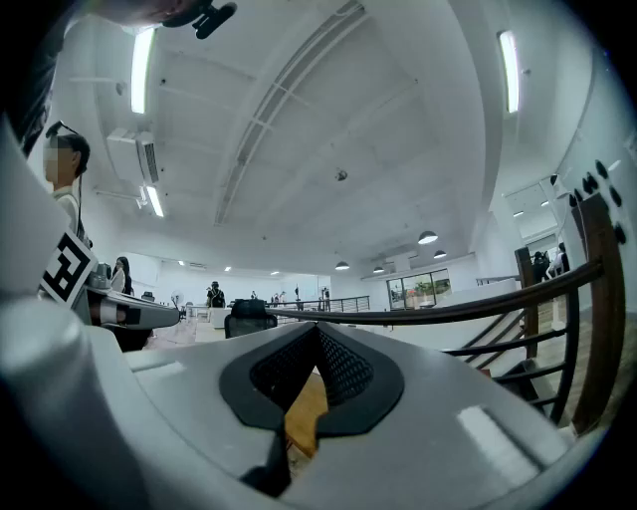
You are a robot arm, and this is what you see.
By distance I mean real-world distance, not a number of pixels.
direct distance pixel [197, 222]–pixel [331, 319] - 4.58 meters
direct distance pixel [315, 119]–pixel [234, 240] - 3.75 meters
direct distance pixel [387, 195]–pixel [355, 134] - 1.76 meters
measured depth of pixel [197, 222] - 3.58 meters
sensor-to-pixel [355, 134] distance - 2.10 meters
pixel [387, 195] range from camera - 3.36 meters
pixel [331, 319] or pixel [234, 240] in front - pixel [331, 319]
